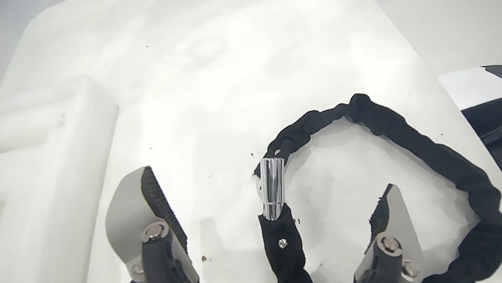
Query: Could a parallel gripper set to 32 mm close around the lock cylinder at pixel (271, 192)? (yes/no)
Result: yes
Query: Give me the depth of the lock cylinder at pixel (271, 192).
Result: about 163 mm
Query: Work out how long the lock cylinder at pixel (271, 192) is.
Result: about 48 mm
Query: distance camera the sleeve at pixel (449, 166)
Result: about 177 mm
